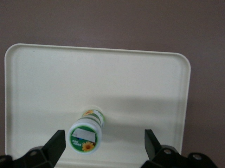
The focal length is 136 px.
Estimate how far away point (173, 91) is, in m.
0.286
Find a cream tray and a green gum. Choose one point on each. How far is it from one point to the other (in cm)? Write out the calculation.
Cream tray: at (140, 80), depth ≈ 28.6 cm
Green gum: at (86, 135), depth ≈ 19.8 cm
Difference in the image plane ≈ 12.8 cm
Depth difference = 28.6 - 19.8 = 8.8 cm
Straight-line distance = sqrt(difference in the image plane^2 + depth difference^2) = sqrt(12.8^2 + 8.8^2) = 15.5 cm
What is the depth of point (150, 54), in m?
0.281
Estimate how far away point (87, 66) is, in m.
0.285
